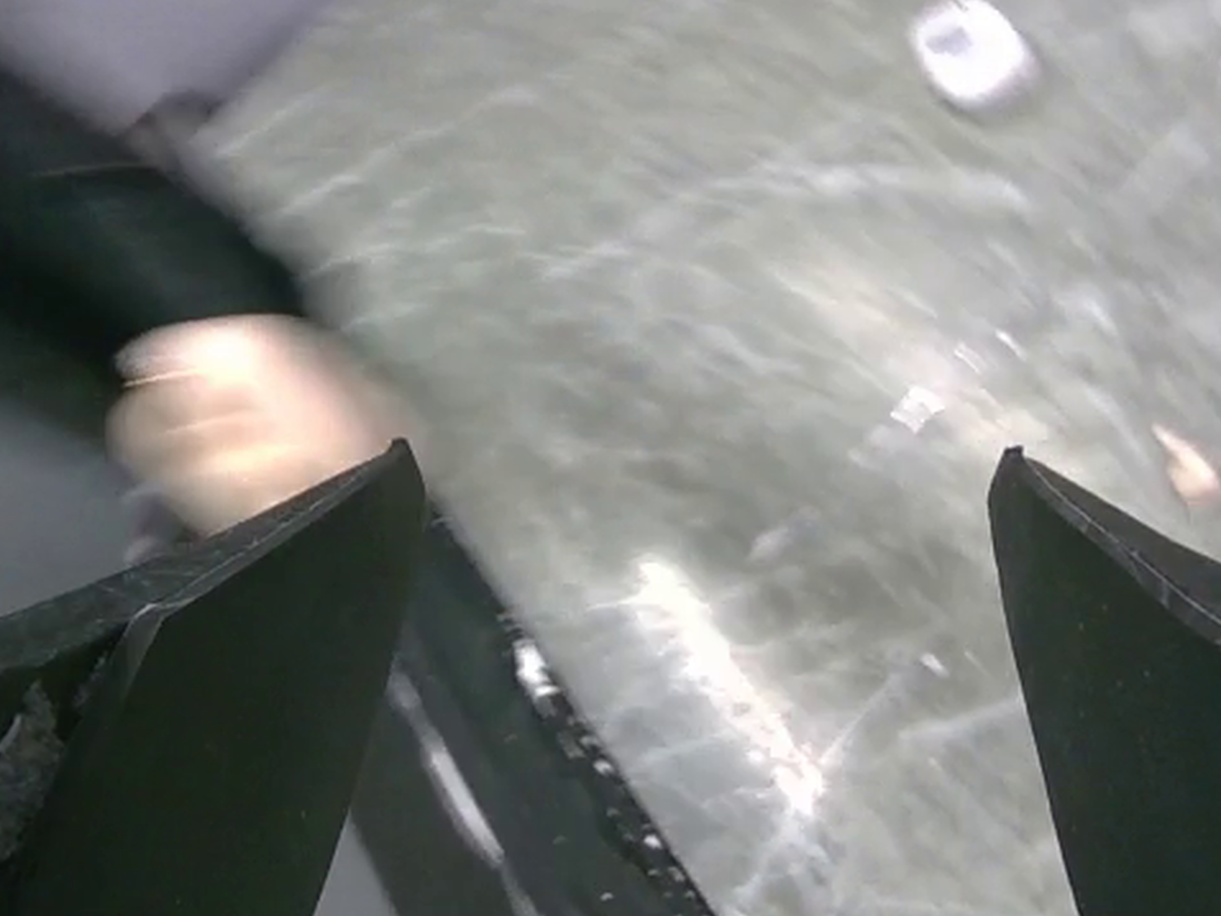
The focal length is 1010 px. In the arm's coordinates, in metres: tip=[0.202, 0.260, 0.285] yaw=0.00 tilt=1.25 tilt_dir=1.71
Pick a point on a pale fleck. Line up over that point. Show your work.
Pale fleck: at (1189, 469)
Where the gripper would land: (998, 627)
Offset right in the picture: about 0.078 m
Offset up in the picture: about 0.059 m
Picture right, in the arm's axes = (cos(yaw), sin(yaw)) = (cos(0.00), sin(0.00)) = (1.000, 0.000)
Picture up, in the arm's axes = (-sin(yaw), cos(yaw)) = (0.000, 1.000)
Move = offset right * picture right + offset up * picture up = 0.078 * (1.000, 0.000) + 0.059 * (0.000, 1.000) = (0.078, 0.059) m
Target = tip + move = (0.202, 0.260) + (0.078, 0.059) = (0.280, 0.319) m
Distance to move = sqrt(0.078^2 + 0.059^2) = 0.098 m
Lined up to begin with (within 0.02 m)? 0.098 >= 0.02, so no
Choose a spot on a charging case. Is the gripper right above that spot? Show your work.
Charging case: at (973, 52)
Where the gripper would land: (998, 627)
Offset right in the picture: about 0.009 m (measured parallel to the ground, though from here the point appears left of the landing spot)
Offset up in the picture: about 0.274 m
Picture right, in the arm's axes = (cos(yaw), sin(yaw)) = (cos(0.00), sin(0.00)) = (1.000, 0.000)
Picture up, in the arm's axes = (-sin(yaw), cos(yaw)) = (0.000, 1.000)
Move = offset right * picture right + offset up * picture up = 0.009 * (1.000, 0.000) + 0.274 * (0.000, 1.000) = (0.009, 0.274) m
Target = tip + move = (0.202, 0.260) + (0.009, 0.274) = (0.211, 0.534) m
Distance to move = sqrt(0.009^2 + 0.274^2) = 0.274 m
Lined up (within 0.02 m)? 0.274 >= 0.02, so no
